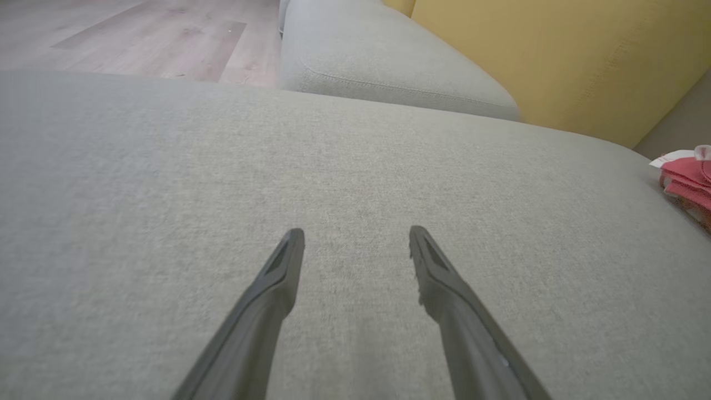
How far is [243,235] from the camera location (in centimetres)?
15.1

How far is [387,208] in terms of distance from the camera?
18.8cm

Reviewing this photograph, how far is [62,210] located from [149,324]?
9.1 centimetres

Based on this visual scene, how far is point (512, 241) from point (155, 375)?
213 millimetres

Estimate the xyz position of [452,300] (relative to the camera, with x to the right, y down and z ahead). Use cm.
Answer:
(2.6, 2.3, 7.2)

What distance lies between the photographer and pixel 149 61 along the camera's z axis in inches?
44.67

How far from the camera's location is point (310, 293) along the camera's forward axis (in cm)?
13.6

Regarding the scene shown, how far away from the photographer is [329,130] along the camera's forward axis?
25.3 cm

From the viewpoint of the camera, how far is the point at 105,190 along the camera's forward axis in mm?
154

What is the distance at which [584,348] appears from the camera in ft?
0.486

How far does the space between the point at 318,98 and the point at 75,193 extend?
9.27 inches

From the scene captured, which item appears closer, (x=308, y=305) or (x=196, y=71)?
(x=308, y=305)

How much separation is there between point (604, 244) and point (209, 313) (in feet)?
0.935

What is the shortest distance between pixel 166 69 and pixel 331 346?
4.665 feet

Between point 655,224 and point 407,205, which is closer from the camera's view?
point 407,205

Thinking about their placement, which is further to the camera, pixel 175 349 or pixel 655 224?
pixel 655 224

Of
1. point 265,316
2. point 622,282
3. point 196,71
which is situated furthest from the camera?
point 196,71

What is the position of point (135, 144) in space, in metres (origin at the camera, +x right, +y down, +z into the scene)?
(-0.157, -0.049, 0.189)

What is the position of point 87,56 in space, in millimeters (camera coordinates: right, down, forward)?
(-1124, -654, 1068)

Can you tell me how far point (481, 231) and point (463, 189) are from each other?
45 millimetres

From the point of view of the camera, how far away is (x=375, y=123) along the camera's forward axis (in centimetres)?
28.7

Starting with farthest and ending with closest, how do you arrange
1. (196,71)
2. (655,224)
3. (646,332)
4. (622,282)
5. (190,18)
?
(190,18) → (196,71) → (655,224) → (622,282) → (646,332)

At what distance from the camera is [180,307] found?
0.120 meters
